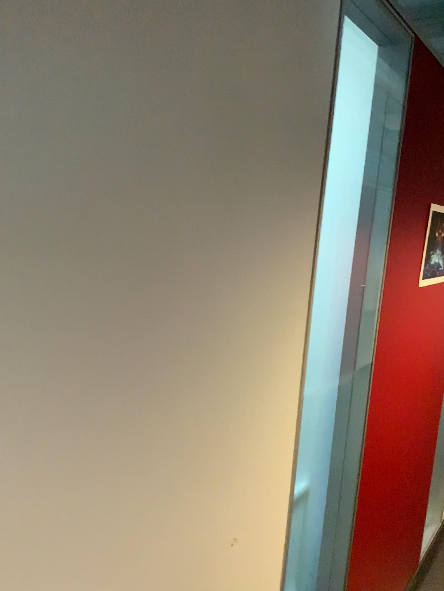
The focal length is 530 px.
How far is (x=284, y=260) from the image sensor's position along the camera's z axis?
3.30 feet

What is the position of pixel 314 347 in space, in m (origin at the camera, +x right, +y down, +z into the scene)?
(0.27, 0.15, 1.53)

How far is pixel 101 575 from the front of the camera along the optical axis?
0.70 meters

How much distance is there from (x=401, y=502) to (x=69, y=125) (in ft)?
6.81

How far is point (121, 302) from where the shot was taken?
2.17ft

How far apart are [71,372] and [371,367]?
3.75ft

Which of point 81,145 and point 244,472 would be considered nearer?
point 81,145

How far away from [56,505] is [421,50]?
1.52m

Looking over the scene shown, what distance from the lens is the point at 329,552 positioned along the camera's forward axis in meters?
1.61

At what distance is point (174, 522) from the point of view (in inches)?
32.3

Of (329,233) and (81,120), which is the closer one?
(81,120)

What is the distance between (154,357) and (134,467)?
0.15 meters

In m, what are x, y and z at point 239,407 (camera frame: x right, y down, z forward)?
(0.03, 0.20, 0.94)

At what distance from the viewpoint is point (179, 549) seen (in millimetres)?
844

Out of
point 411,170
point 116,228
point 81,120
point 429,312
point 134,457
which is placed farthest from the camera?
point 429,312

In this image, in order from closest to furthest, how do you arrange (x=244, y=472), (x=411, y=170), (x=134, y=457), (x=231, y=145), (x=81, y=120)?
(x=81, y=120)
(x=134, y=457)
(x=231, y=145)
(x=244, y=472)
(x=411, y=170)

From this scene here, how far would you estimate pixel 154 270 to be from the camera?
70cm

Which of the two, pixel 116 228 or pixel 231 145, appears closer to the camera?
pixel 116 228

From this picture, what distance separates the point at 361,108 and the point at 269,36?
65cm

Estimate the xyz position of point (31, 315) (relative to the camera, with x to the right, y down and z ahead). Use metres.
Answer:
(-0.20, 0.02, 0.55)

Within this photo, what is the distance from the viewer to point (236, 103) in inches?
31.5

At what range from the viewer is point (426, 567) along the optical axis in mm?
2628

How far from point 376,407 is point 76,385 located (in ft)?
4.03
